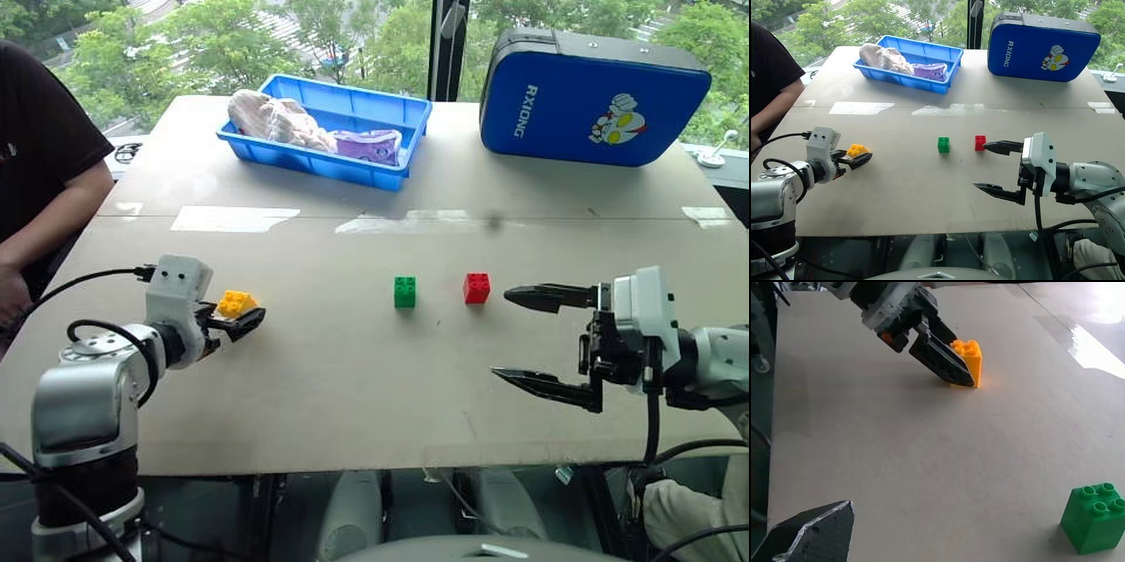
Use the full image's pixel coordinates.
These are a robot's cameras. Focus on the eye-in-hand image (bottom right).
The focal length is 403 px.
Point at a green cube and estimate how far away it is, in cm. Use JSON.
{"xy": [1093, 516], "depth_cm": 25.9}
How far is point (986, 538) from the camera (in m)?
0.286
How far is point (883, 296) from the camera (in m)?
0.363
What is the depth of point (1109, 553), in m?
0.282
